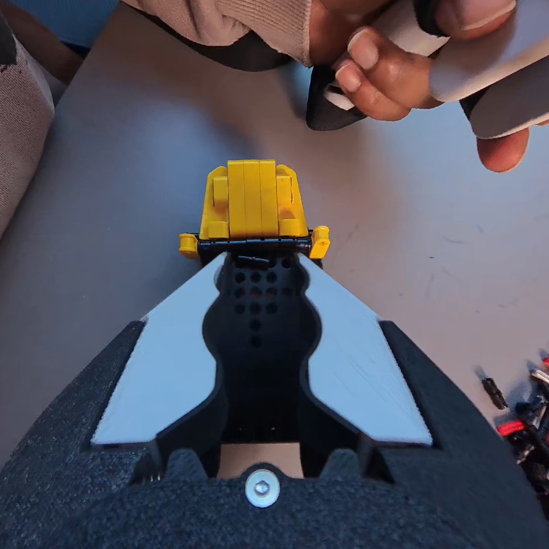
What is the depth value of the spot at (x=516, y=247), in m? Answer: 0.195 m.
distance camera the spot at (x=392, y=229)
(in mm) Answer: 194 mm.
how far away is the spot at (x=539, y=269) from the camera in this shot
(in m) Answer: 0.192 m.
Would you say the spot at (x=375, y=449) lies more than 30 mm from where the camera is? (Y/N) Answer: Y.
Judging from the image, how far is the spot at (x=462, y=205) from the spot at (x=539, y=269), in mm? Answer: 59 mm.
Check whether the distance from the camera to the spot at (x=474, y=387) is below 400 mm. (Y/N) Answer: Y.
